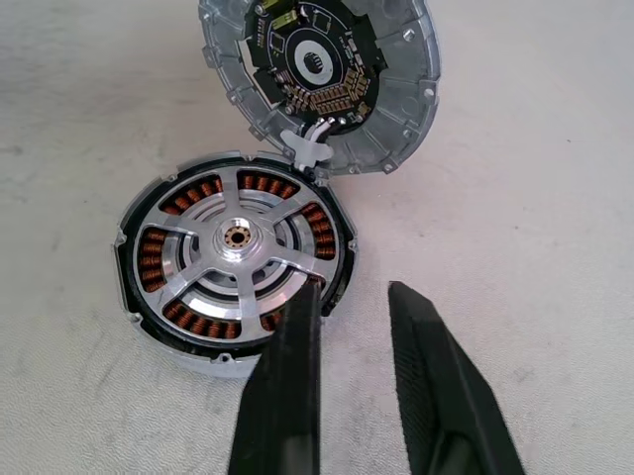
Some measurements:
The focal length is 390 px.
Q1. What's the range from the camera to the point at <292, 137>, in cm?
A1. Roughly 15.8 centimetres from the viewpoint.

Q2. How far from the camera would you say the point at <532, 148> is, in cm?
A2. The point at <532, 148> sits about 22.4 centimetres away.

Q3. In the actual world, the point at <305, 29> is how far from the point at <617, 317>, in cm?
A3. ~17.2 centimetres

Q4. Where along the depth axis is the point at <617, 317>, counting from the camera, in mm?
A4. Maybe 166 millimetres.

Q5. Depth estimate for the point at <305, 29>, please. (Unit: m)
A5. It's about 0.126 metres away.

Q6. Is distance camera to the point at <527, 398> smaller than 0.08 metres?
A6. No.

